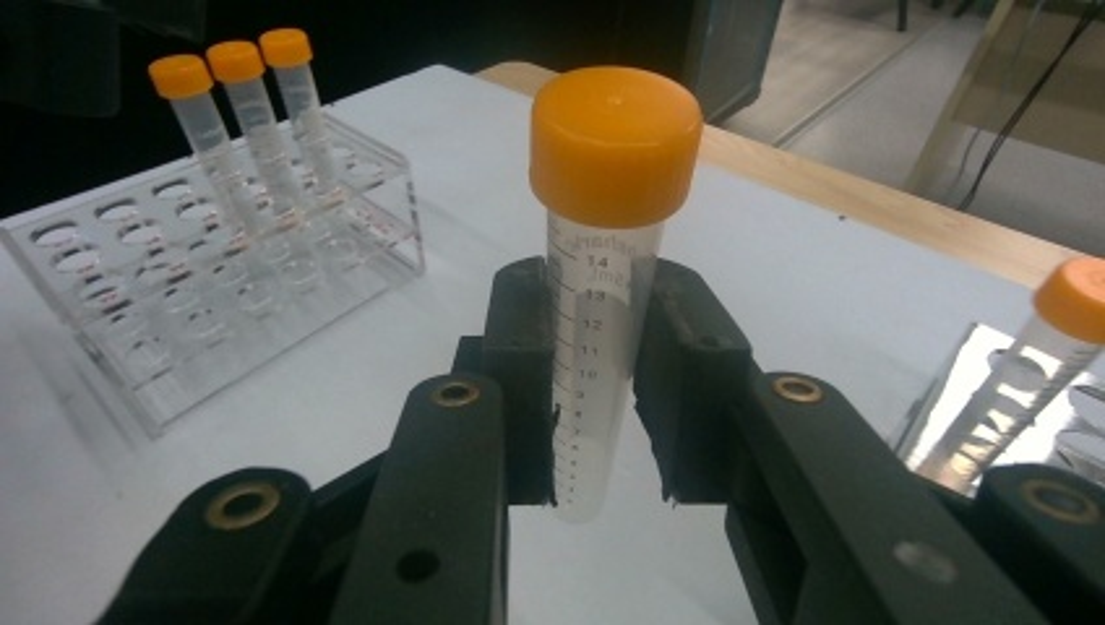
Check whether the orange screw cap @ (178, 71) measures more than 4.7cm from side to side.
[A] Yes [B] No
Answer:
[B]
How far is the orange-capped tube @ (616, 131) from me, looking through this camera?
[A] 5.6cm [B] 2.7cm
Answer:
[A]
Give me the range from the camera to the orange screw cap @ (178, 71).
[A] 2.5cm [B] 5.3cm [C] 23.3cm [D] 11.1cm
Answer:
[C]
